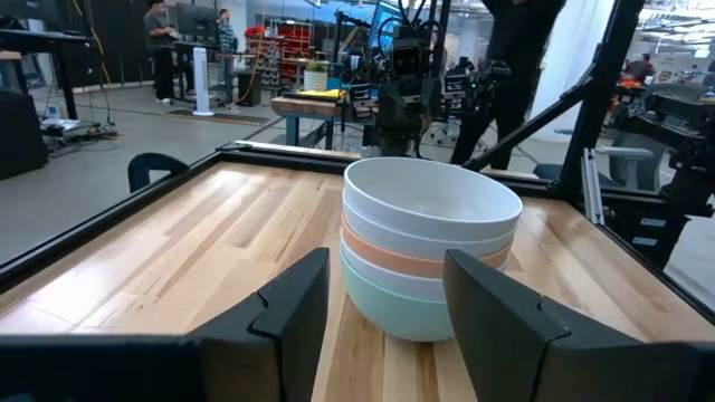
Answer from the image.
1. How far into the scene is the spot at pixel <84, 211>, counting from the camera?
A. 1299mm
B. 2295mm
B.
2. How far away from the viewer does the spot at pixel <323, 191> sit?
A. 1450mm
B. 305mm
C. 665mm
C.
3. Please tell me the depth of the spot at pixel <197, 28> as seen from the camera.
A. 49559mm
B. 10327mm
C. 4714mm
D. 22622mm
C.
